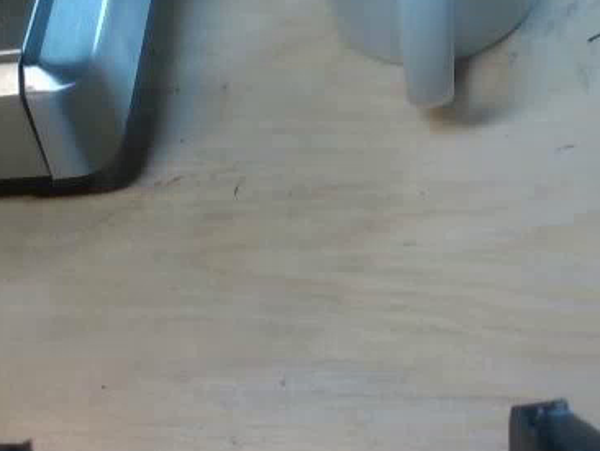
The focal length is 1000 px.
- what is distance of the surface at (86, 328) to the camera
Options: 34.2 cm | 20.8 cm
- 34.2 cm
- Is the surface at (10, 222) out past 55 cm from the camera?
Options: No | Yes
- No
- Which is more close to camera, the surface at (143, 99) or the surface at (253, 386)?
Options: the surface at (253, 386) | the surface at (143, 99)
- the surface at (253, 386)
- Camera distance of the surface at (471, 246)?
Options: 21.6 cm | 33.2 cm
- 33.2 cm
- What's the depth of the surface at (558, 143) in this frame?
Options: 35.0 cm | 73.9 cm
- 35.0 cm
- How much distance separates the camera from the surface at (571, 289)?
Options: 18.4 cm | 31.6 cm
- 31.6 cm
